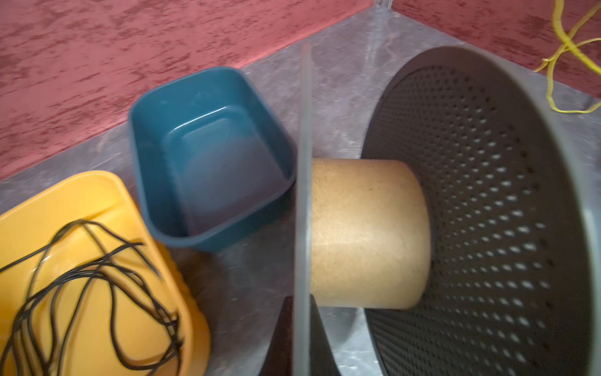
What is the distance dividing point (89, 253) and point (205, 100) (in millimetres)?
243

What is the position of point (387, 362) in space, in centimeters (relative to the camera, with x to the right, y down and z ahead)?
(5.3, 9.8, 12.6)

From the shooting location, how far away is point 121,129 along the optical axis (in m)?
0.361

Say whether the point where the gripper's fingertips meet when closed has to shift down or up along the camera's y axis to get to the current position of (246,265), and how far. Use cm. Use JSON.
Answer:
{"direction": "down", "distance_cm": 3.2}

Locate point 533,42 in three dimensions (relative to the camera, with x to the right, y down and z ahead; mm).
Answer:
(463, -264, 414)

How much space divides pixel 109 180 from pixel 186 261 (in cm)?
11.7

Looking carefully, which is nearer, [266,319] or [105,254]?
[266,319]

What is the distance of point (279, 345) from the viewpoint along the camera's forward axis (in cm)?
6.6

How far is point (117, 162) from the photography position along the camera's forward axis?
325 mm

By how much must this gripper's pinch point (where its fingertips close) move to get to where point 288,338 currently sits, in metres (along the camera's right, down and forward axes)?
(-0.002, -0.005, -0.026)

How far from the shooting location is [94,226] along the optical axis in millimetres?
258

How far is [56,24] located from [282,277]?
1.378ft

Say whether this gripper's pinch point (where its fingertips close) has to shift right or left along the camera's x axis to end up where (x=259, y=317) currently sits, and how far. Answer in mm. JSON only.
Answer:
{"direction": "left", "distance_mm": 38}

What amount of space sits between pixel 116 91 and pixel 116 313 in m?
0.334

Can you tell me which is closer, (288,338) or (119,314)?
(288,338)

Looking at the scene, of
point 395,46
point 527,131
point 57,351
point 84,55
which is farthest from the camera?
point 395,46

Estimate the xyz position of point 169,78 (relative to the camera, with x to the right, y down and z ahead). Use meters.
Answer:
(-0.242, -0.190, 0.397)

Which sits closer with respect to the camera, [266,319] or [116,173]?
[266,319]

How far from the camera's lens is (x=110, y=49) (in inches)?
12.72

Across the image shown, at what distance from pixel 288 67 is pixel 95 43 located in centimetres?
30.3

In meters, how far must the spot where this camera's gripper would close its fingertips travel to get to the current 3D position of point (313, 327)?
0.024

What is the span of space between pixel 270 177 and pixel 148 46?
298 millimetres

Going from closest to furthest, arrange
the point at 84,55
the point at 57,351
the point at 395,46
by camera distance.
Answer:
the point at 57,351 → the point at 84,55 → the point at 395,46

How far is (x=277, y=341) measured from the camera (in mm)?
68

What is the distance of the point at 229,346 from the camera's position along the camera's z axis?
0.661ft

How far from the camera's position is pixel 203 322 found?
196 millimetres

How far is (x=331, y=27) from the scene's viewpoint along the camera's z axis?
0.500m
